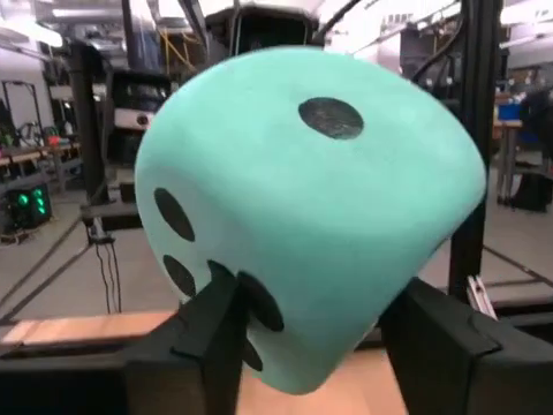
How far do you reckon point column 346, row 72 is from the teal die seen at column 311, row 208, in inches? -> ~1.9in
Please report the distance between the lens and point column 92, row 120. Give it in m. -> It's 0.937m away.
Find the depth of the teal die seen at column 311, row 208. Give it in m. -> Somewhere near 0.074m.
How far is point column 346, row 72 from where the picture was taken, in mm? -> Roughly 103mm.
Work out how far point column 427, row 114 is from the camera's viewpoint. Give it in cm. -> It's about 9.6cm away.
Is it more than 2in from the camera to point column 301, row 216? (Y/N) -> Y.
